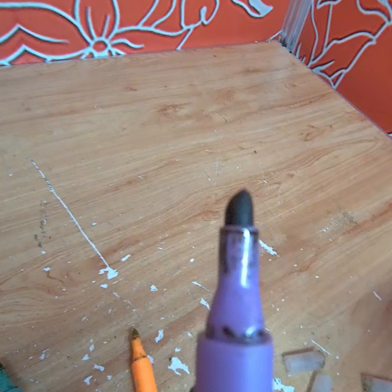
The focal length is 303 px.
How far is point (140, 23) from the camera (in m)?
0.54
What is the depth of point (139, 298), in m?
0.29
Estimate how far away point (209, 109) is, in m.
0.49
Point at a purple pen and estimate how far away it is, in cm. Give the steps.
Pixel: (235, 296)
Edges: (196, 349), (273, 350)
Size in pixels = √((273 − 196)² + (350 − 349)²) = 77 px
Real size ≈ 1.4 cm
Depth = focal length × real size / size in pixels = 303 × 1.4 / 77 = 5.5 cm
